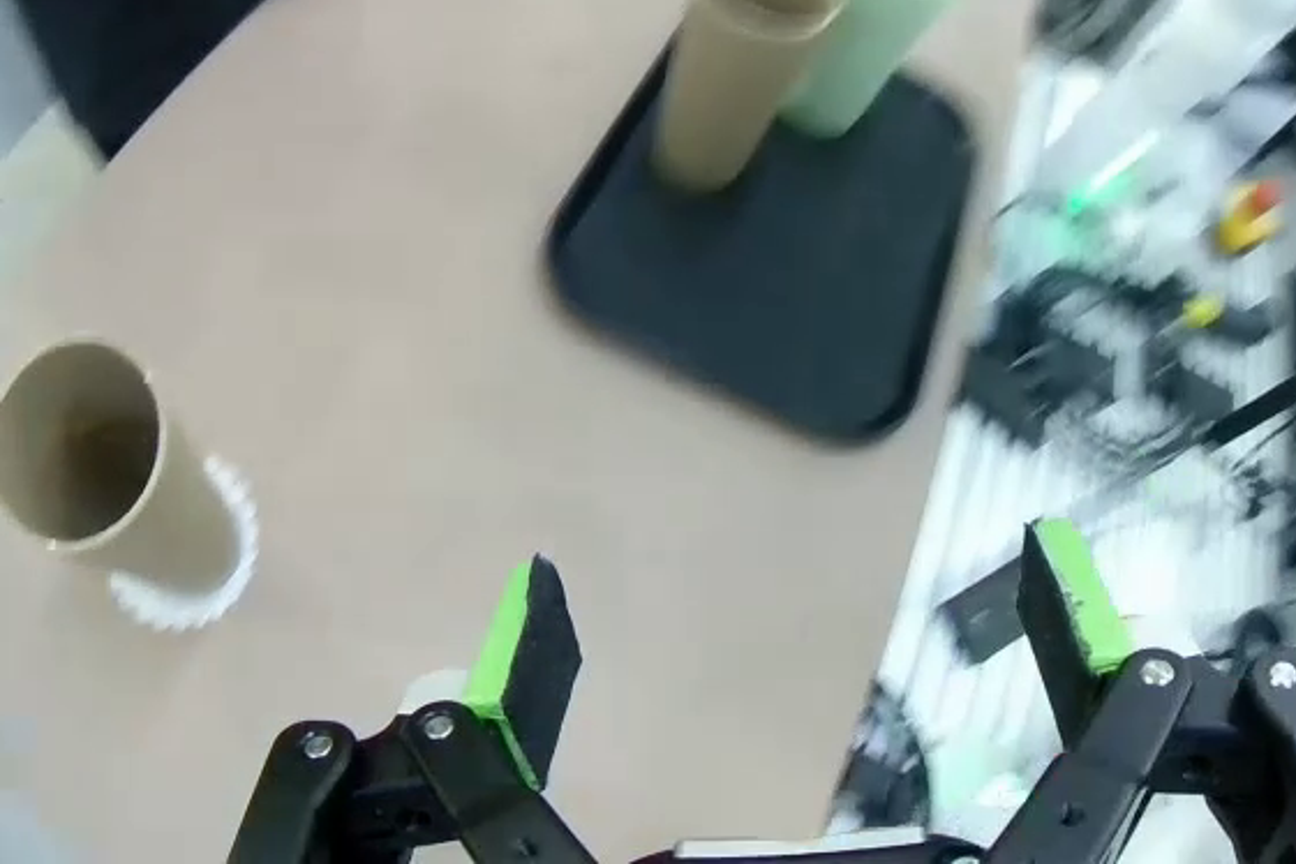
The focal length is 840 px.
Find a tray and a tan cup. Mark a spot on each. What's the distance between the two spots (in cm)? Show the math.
Tray: pixel (788, 287), depth ≈ 56.2 cm
Tan cup: pixel (731, 102), depth ≈ 49.4 cm
Gap across the image ≈ 11.6 cm
Depth gap = 56.2 - 49.4 = 6.8 cm
Straight-line distance = √(gap across the image² + depth gap²) = √(11.6² + 6.8²) = 13.4 cm
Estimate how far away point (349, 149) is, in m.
0.515
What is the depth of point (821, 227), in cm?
59.3
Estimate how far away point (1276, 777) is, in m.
0.075
